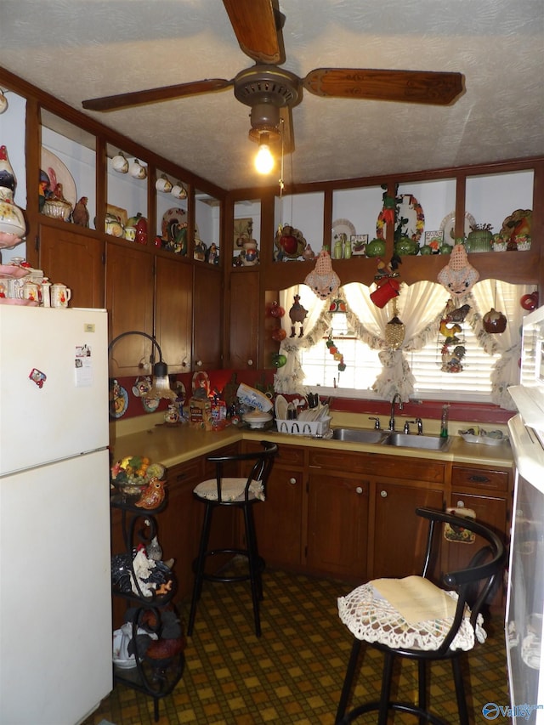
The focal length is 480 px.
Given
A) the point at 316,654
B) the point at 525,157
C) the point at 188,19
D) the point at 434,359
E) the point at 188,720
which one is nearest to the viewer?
the point at 188,19

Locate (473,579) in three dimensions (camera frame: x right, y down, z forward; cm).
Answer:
(56, 60, 133)

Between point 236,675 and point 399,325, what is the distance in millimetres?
2385

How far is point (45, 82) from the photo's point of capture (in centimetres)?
219

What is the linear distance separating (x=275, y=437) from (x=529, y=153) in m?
2.39

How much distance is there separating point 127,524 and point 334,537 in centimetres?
147

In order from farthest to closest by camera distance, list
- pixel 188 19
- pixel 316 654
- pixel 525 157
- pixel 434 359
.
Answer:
pixel 434 359, pixel 525 157, pixel 316 654, pixel 188 19

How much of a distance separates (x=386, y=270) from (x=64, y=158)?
2125 millimetres

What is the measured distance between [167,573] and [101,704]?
0.62 m

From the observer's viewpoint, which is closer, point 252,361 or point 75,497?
point 75,497

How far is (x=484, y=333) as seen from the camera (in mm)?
3363

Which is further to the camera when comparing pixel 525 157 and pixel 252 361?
pixel 252 361

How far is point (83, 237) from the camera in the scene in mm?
2545

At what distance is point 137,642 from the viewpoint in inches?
86.1

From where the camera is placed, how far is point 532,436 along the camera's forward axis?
2.97 feet

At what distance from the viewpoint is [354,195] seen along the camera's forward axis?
368cm

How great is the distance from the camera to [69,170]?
106 inches

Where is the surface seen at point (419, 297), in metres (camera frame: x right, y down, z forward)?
(1.07, -0.48, 3.50)

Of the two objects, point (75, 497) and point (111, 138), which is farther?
point (111, 138)

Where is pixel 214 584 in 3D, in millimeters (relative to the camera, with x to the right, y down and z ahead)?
(-377, 1459, 3164)

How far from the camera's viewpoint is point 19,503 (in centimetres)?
168

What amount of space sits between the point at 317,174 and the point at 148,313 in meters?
1.52

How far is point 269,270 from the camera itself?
3762mm
